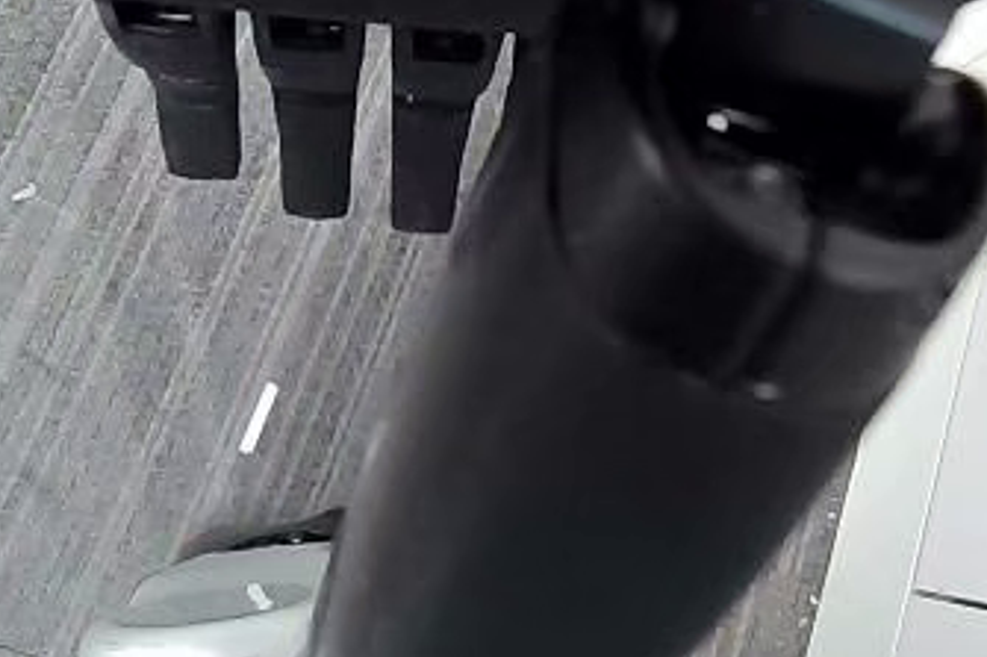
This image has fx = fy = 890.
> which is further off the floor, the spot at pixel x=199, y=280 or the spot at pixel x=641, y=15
spot at pixel x=641, y=15
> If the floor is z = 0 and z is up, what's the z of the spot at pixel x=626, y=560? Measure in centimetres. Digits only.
60.3
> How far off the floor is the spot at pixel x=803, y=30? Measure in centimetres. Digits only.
62.3
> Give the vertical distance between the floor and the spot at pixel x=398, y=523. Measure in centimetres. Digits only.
59.2
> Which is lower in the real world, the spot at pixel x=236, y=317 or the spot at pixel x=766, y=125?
spot at pixel x=236, y=317
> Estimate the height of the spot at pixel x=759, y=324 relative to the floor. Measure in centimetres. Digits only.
62.0
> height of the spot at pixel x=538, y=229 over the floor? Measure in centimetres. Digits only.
61.4
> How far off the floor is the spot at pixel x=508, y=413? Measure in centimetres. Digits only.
60.7
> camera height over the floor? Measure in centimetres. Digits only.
67.2
